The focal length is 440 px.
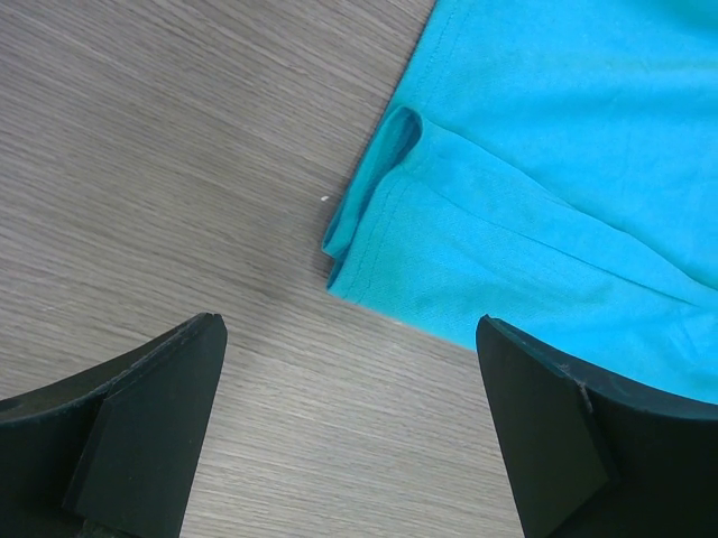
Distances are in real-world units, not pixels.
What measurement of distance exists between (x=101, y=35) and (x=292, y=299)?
0.476 ft

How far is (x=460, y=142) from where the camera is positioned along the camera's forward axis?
9.08 inches

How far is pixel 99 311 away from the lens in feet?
0.670

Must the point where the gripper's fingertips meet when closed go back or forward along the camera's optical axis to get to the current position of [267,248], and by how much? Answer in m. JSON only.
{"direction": "forward", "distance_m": 0.071}

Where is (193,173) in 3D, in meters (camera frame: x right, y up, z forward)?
(-0.078, 0.046, 0.206)

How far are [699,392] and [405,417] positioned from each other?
21.8 centimetres

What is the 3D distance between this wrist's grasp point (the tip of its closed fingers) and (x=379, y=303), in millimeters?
77

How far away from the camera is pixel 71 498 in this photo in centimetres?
6.9

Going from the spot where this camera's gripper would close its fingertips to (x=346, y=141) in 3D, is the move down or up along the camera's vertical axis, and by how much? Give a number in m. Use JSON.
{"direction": "up", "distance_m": 0.084}

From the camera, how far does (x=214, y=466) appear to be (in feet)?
0.755

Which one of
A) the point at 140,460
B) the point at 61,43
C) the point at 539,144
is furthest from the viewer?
the point at 539,144

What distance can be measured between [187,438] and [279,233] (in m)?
0.123

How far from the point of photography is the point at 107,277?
203 millimetres

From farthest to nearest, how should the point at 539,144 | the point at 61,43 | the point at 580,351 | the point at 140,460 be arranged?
the point at 580,351, the point at 539,144, the point at 61,43, the point at 140,460

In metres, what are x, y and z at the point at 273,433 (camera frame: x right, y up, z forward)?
(-0.047, -0.087, 0.236)

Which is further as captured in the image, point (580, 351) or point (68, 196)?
point (580, 351)

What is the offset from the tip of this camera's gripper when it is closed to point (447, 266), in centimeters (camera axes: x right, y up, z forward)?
(5.0, 2.1, 8.8)

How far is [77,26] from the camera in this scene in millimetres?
186

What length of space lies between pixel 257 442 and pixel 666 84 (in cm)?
31.6

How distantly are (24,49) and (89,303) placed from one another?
0.110 m

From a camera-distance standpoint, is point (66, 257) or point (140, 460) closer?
point (140, 460)

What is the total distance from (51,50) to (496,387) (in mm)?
220

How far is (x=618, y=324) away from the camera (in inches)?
10.86

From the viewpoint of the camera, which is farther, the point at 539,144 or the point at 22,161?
the point at 539,144

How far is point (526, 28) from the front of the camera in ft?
0.777

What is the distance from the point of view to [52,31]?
0.183m

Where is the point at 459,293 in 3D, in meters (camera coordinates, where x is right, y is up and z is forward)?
(0.054, -0.012, 0.241)
